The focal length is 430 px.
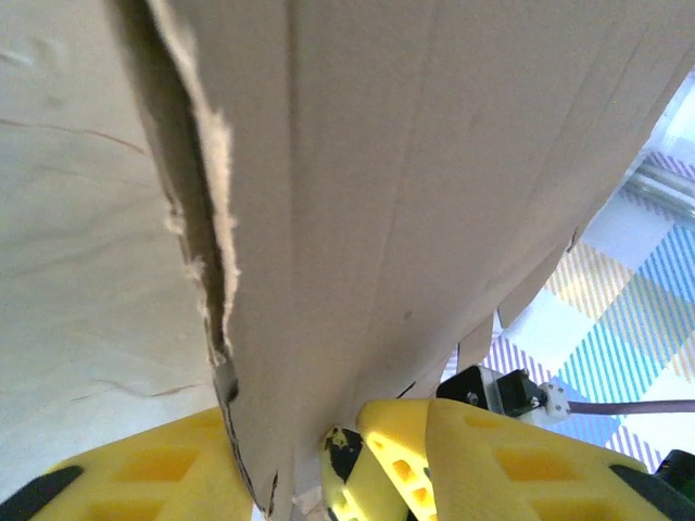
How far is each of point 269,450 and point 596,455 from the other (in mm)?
66

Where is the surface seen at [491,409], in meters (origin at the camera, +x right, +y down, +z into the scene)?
(0.084, 0.083, 0.238)

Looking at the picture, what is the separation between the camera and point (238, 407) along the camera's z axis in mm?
75

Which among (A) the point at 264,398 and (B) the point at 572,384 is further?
(B) the point at 572,384

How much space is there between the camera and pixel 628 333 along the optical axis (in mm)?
540

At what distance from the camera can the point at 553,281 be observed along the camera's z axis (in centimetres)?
58.8

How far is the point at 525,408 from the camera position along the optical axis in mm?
238

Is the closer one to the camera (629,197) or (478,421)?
(478,421)

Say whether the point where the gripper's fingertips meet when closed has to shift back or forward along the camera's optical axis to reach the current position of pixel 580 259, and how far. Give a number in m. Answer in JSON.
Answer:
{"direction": "forward", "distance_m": 0.496}

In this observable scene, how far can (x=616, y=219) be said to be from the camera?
1.950 ft

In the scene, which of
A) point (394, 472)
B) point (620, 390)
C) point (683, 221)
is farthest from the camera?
point (683, 221)

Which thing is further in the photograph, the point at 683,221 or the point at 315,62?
the point at 683,221

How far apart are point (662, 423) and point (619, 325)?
0.397 feet

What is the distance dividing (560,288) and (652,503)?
23.16 inches

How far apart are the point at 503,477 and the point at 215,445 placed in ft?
0.15

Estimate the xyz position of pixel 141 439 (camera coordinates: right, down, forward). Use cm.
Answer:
(-3.4, 3.0, 7.3)

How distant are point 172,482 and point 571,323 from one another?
0.60 meters

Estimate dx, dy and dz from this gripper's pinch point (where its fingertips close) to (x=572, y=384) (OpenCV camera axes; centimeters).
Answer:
(29.3, 12.1, 44.4)

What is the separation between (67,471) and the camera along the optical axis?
6.3cm

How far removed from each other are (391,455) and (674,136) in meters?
0.57

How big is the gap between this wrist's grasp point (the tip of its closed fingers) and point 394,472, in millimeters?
100

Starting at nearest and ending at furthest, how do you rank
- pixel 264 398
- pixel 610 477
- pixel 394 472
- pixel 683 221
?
pixel 610 477, pixel 264 398, pixel 394 472, pixel 683 221

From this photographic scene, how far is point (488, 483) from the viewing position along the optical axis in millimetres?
60

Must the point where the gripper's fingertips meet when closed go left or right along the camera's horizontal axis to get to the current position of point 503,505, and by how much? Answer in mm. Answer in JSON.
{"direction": "right", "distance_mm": 20}

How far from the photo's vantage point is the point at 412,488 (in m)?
0.17

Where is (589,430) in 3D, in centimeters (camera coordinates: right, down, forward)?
(30.2, 20.5, 51.4)

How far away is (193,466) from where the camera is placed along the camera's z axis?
6.6 centimetres
